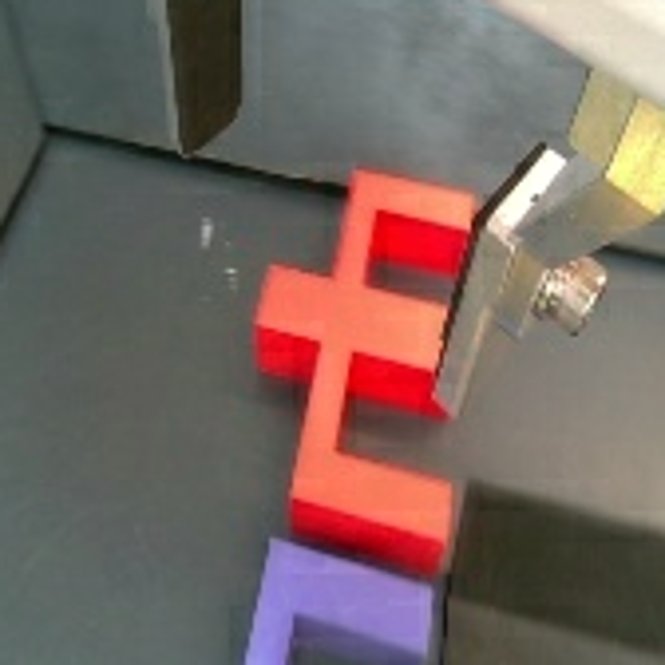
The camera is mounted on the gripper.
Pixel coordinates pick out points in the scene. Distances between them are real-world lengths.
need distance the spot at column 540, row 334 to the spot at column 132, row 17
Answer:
28.0 centimeters.
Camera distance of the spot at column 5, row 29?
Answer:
37.9 centimeters.
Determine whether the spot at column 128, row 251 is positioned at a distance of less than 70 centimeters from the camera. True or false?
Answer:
True.
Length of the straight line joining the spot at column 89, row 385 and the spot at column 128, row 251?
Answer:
7.1 centimeters.
